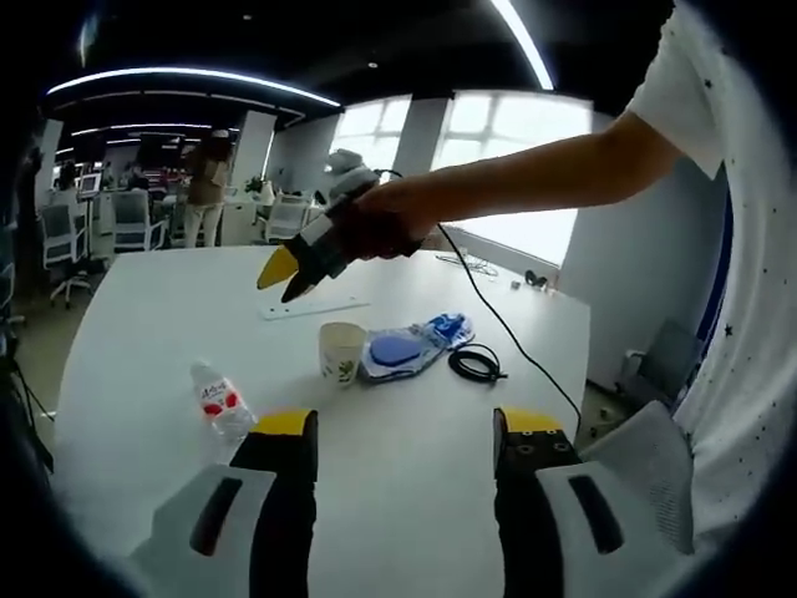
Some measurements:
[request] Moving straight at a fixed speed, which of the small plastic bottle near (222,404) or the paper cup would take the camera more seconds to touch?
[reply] the paper cup
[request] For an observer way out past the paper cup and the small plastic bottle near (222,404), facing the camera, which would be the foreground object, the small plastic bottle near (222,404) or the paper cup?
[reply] the paper cup
